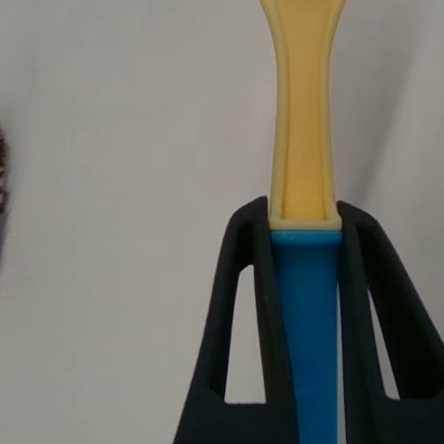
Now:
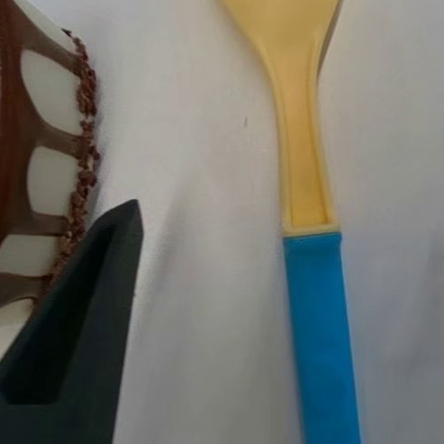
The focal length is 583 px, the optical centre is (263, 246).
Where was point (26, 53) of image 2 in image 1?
out of view
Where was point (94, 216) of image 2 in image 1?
[3, 233]
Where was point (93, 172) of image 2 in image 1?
[1, 204]
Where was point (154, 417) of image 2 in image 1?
[39, 371]
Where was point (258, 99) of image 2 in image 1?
[109, 153]
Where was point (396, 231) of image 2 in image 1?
[201, 241]
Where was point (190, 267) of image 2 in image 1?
[64, 267]
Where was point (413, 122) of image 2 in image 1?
[212, 166]
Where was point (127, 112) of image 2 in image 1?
[26, 164]
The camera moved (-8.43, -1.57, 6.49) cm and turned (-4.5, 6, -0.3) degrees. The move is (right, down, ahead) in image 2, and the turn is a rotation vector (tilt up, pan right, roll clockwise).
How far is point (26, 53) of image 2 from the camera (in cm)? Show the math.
Same point in image 1: out of view, so can't triangulate
Depth by eye ≈ 12.1 cm
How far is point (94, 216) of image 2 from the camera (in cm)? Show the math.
Same point in image 1: (3, 233)
Lens distortion: small
Corrected for the turn = (3, 233) rotated by (4.5, -6, 0.3) degrees = (-75, 183)
Parallax in x = -75 - 94 = -169 px
Pixels from centre = -75 - 263 = -338 px
Depth = (focal length * move right - pixels from centre * move ahead) / parallax = (583 * (-8.43) - (-338) * 6.49) / (-169) = (-4914.69 - (-2193.62)) / (-169) = -2721.07 / (-169) = 16.1 cm
